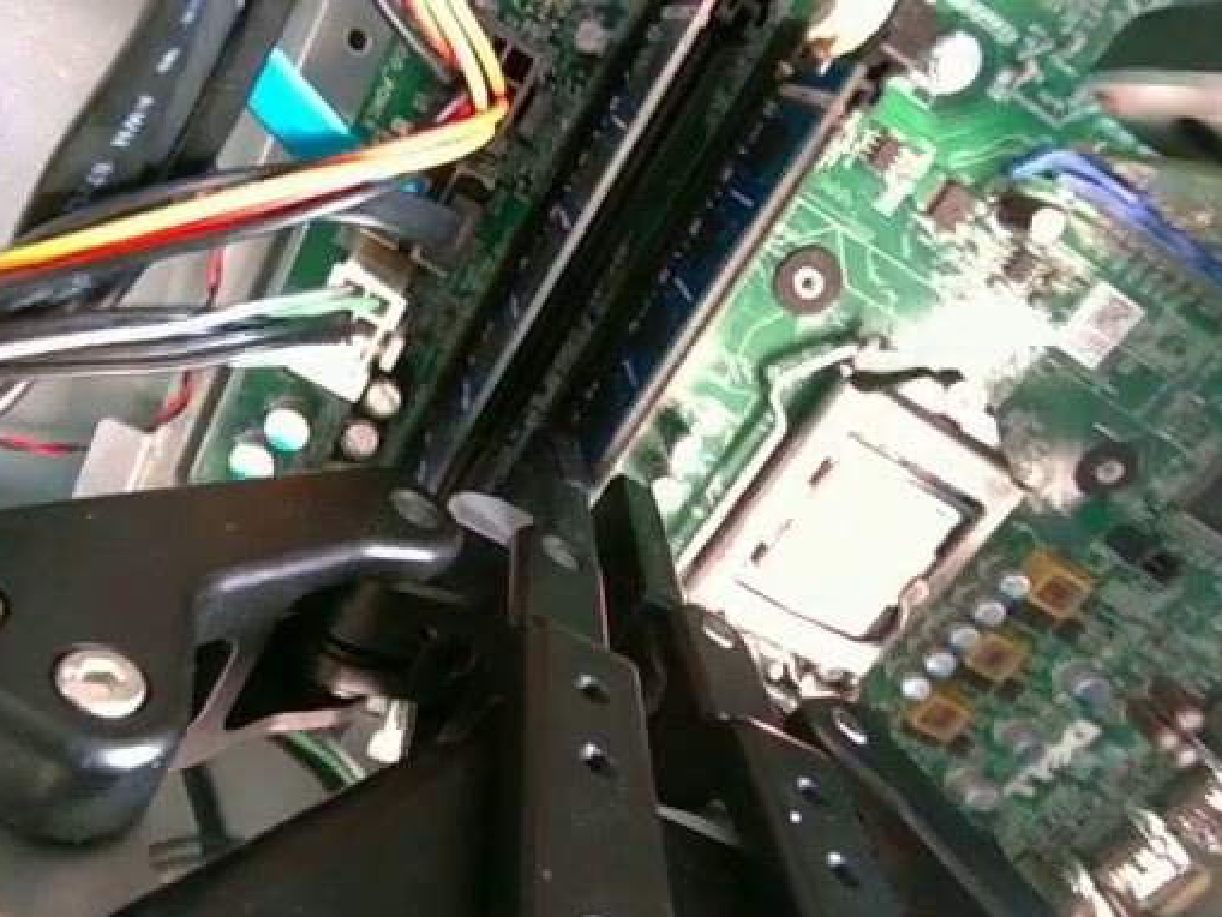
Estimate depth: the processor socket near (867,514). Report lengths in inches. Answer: Roughly 7.2in
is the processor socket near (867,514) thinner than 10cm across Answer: Yes
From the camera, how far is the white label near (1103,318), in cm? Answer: Roughly 16.9cm
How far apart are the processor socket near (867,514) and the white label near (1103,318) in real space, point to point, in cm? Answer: Roughly 5.3cm
